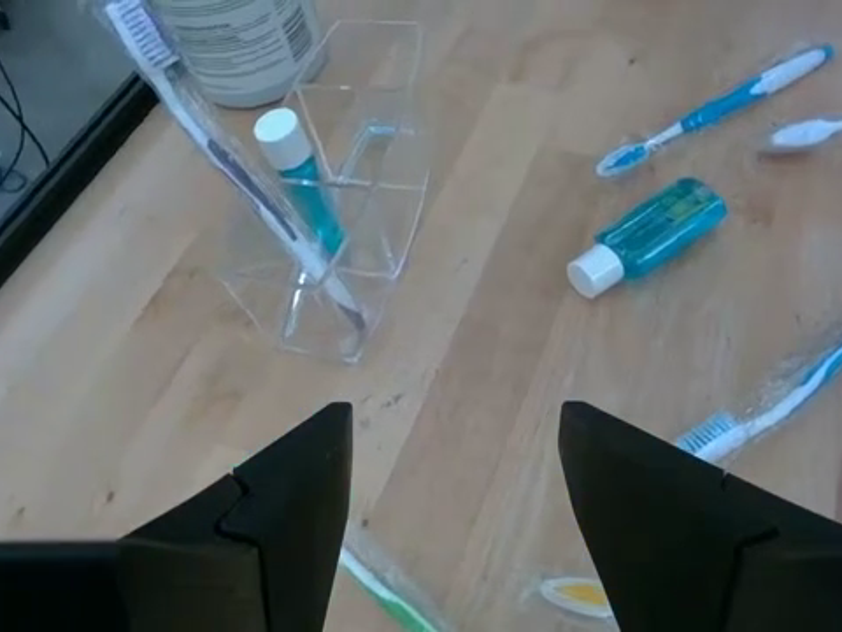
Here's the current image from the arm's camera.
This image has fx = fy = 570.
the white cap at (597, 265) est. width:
2.6 centimeters
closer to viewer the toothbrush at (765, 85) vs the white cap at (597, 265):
the white cap
